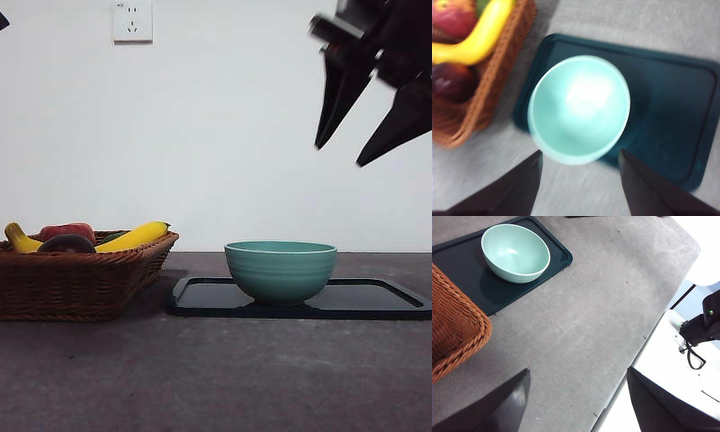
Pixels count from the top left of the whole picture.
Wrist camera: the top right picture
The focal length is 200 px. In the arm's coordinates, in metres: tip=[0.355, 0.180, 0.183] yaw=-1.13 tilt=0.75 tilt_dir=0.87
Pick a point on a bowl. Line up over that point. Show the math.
Bowl: pixel (578, 108)
Spot straight below the gripper: (622, 164)
Gap right in the image ~ -0.054 m
Gap up in the image ~ 0.075 m
Image right, in the arm's axes = (cos(yaw), sin(yaw)) = (cos(-1.13), sin(-1.13)) = (0.427, -0.904)
Image up, in the arm's axes = (-sin(yaw), cos(yaw)) = (0.904, 0.427)
Move = gap right * image right + gap up * image up = -0.054 * (0.427, -0.904) + 0.075 * (0.904, 0.427) = (0.045, 0.081) m
New position = tip + move = (0.355, 0.180) + (0.045, 0.081) = (0.400, 0.261) m
Length of the move = sqrt(0.045**2 + 0.081**2) = 0.093 m
Lined up before the move (within 0.02 m)? 0.093 >= 0.02, so no
